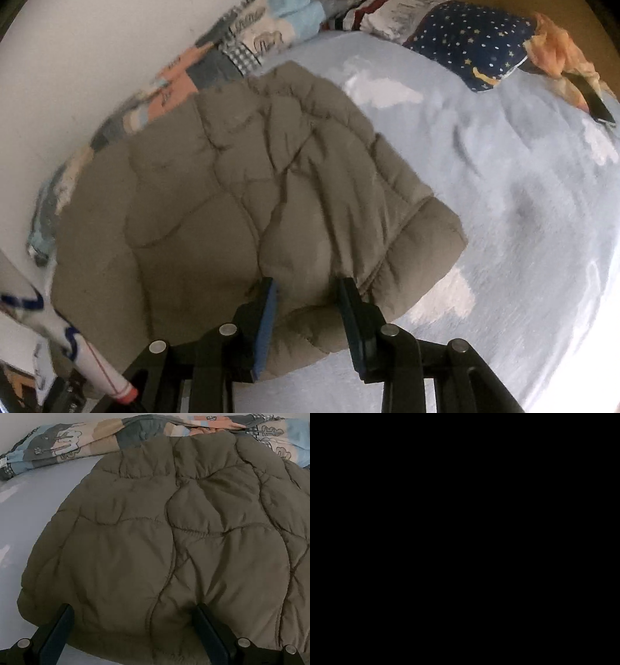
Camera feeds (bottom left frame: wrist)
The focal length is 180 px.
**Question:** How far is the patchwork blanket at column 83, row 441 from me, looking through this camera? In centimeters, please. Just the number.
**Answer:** 59.6

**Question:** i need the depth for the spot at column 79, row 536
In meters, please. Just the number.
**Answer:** 0.150

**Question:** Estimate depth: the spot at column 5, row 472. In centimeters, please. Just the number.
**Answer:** 59.9

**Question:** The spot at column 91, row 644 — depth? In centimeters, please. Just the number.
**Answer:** 11.1

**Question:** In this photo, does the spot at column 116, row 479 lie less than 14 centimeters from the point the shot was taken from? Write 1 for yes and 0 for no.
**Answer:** 0

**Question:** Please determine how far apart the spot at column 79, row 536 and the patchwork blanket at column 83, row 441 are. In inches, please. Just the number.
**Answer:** 24.7

